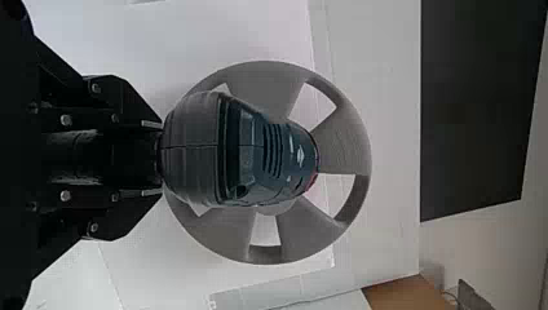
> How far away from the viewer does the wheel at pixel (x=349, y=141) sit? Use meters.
0.356 m from the camera.
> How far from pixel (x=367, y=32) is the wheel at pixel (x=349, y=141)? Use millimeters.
819 mm
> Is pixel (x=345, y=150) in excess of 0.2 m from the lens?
yep
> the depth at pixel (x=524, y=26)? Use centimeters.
The camera is 111.7 cm from pixel (x=524, y=26).
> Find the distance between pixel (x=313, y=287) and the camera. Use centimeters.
It's about 123.2 cm away.
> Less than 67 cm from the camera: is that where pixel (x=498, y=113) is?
nope
